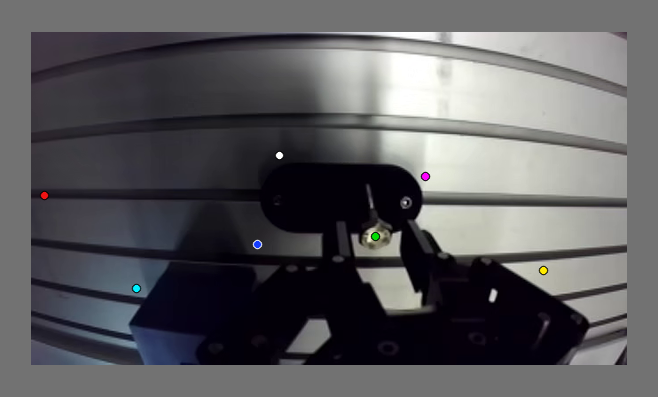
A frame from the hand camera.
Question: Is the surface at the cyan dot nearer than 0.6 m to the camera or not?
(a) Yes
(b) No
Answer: a

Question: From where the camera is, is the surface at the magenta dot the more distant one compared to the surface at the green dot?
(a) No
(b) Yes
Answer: b

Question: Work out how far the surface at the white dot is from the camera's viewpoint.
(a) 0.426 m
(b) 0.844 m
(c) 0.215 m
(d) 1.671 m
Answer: c

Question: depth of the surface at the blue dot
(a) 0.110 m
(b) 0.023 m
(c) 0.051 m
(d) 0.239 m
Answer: d

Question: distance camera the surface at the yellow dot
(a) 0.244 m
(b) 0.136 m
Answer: a

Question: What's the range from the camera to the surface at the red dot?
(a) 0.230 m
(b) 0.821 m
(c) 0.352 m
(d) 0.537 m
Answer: a

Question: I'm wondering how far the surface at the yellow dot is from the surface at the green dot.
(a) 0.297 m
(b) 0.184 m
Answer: b

